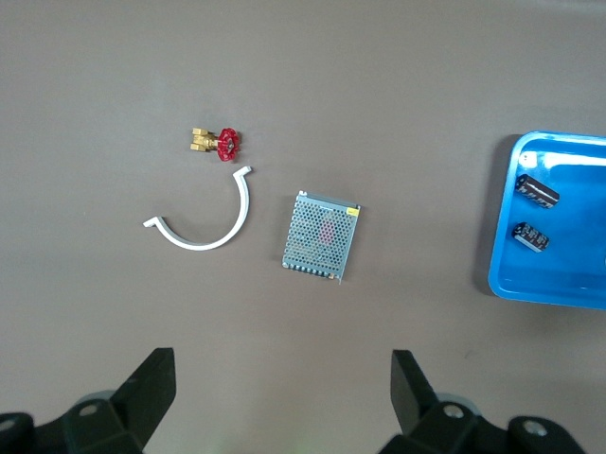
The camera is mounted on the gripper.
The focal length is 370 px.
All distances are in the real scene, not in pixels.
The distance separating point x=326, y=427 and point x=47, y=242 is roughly 594 mm.
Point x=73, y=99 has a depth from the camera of 599 mm.
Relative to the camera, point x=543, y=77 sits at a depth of 561 mm.
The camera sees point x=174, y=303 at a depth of 643 mm.
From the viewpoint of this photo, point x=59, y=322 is 658 mm away.
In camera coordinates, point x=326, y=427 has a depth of 664 mm.
